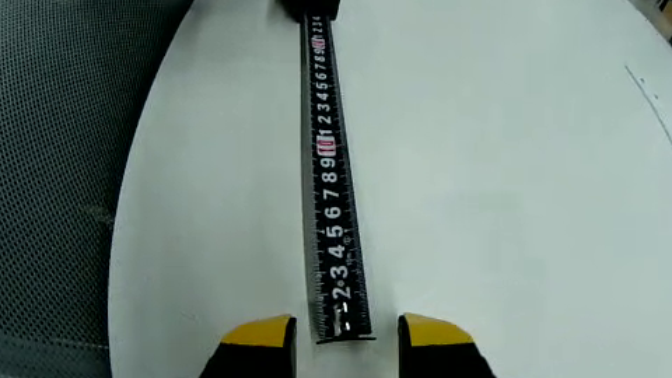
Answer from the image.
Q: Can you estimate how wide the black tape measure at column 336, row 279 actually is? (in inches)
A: roughly 1.0 inches
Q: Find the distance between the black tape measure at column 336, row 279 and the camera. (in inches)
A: roughly 5.1 inches
